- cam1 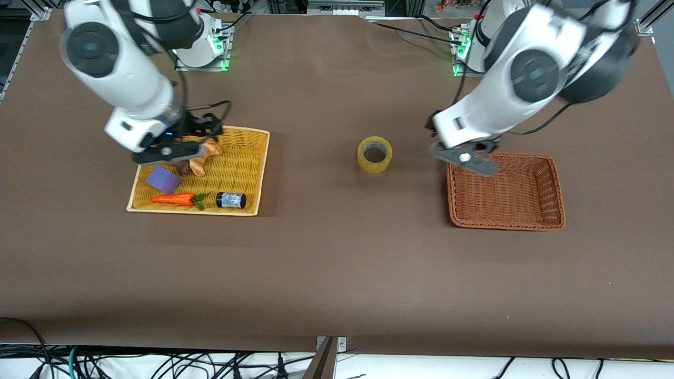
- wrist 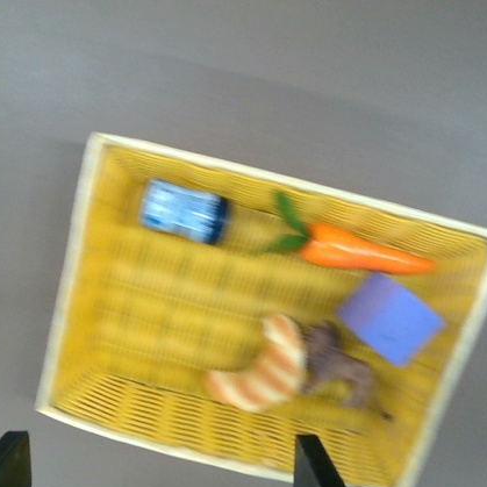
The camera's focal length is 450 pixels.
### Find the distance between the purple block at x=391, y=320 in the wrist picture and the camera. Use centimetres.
42.6cm

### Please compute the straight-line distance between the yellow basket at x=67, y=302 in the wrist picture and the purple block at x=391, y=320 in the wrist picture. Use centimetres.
30.2cm

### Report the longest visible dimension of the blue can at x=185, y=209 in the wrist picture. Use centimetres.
7.9cm

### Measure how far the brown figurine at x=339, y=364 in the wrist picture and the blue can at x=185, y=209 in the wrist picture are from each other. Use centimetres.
22.8cm

